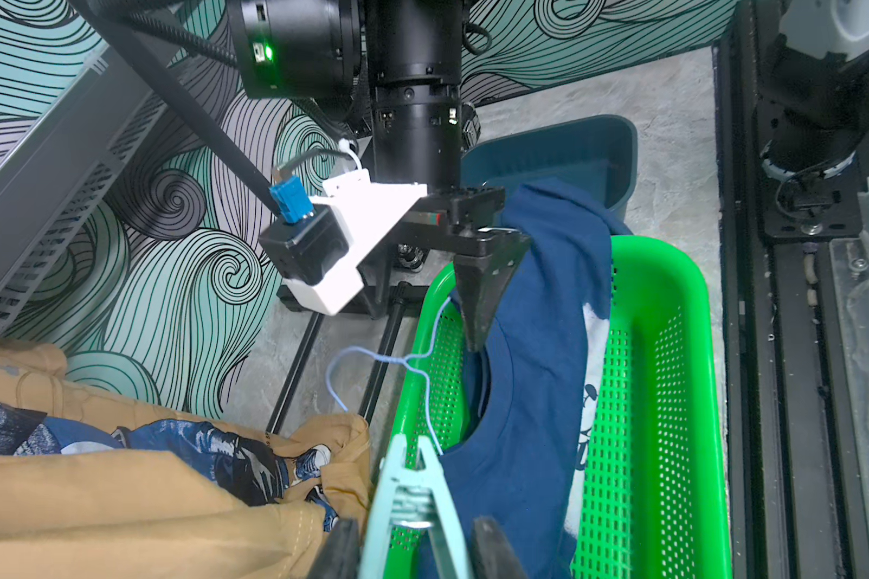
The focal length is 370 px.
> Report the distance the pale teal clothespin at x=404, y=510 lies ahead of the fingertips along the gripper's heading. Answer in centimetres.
approx. 1.2 centimetres
